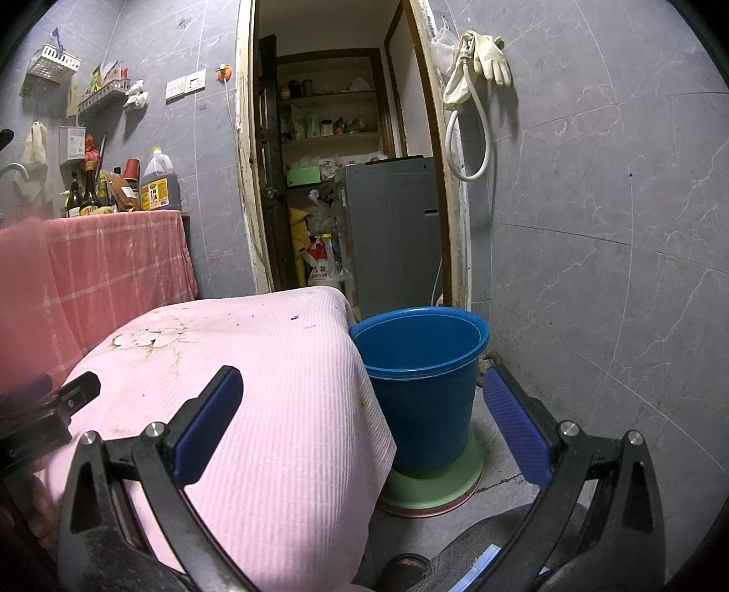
[request] At what distance from the camera does the surface at <513, 103> appear?
[1] 196.9 cm [2] 90.5 cm [3] 133.5 cm [4] 61.3 cm
[reply] [4]
[request] At what distance from the camera does the surface at <397, 460> appear?
[1] 46.7 cm [2] 88.4 cm [3] 13.1 cm [4] 24.7 cm
[reply] [1]
[request] At what distance from the camera does the blue bucket at <421, 387> appear?
[1] 37.7 cm [2] 19.2 cm
[reply] [1]
[request] At what distance from the camera does the surface at <566, 430> appear?
[1] 3.4 cm [2] 5.8 cm [3] 10.0 cm
[reply] [2]
[request] At what distance from the camera does the surface at <410, 114> appear?
[1] 245.5 cm [2] 159.8 cm [3] 377.2 cm
[reply] [2]
[request] At what distance from the camera does the surface at <200, 494> appear?
[1] 37.1 cm [2] 12.7 cm [3] 21.7 cm [4] 7.4 cm
[reply] [2]
